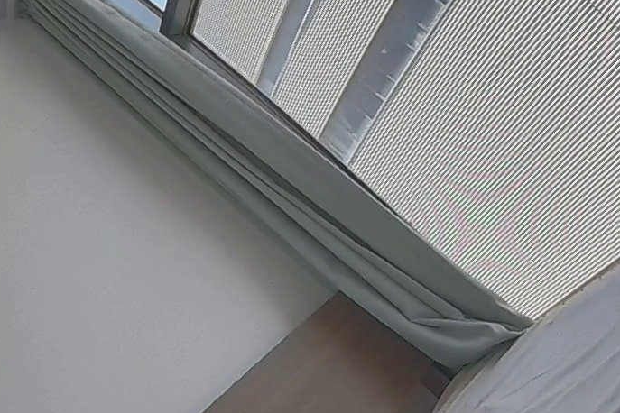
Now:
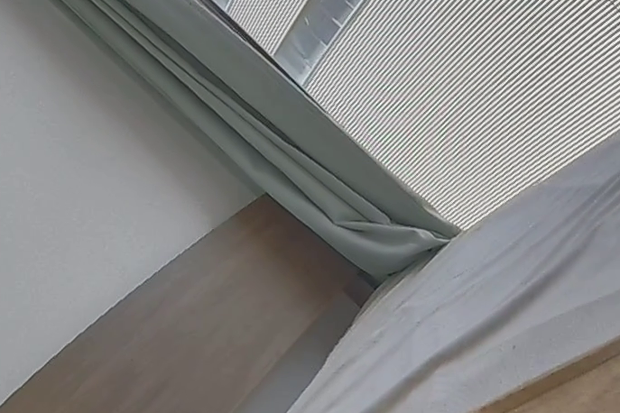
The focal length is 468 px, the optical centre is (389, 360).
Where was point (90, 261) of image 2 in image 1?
[180, 365]
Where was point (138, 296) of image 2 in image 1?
[228, 398]
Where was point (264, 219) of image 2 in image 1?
[341, 317]
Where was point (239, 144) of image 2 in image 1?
[314, 247]
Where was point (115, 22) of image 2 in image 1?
[187, 131]
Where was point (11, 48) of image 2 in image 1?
[87, 155]
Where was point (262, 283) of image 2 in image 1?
[343, 380]
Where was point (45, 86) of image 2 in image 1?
[124, 193]
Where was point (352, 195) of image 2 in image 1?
[425, 292]
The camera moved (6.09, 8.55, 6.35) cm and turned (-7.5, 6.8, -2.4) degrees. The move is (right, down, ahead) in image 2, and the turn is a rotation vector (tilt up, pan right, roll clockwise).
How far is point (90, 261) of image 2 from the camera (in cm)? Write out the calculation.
In image 1: (180, 365)
Lens distortion: too large to triangulate
Estimated depth ≈ 105.3 cm
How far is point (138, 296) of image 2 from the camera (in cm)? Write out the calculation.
In image 1: (228, 398)
Lens distortion: too large to triangulate
Estimated depth ≈ 106.7 cm
